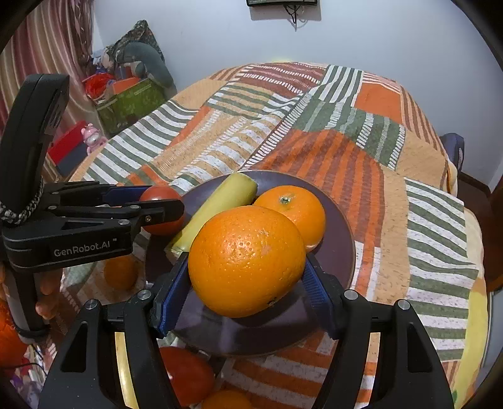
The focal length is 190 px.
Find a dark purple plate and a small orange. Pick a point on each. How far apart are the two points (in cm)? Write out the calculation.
Dark purple plate: at (282, 325), depth ≈ 12.0 cm
Small orange: at (294, 202), depth ≈ 14.6 cm
Difference in the image plane ≈ 8.9 cm
Depth difference = 14.6 - 12.0 = 2.6 cm
Distance = √(difference in the image plane² + depth difference²) = √(8.9² + 2.6²) = 9.3 cm
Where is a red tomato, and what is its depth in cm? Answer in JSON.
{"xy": [192, 371], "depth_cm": 8.6}
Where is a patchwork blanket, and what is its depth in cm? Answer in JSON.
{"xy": [345, 130], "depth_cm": 25.6}
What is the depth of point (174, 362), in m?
0.088
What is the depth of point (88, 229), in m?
0.072
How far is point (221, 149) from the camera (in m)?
0.255
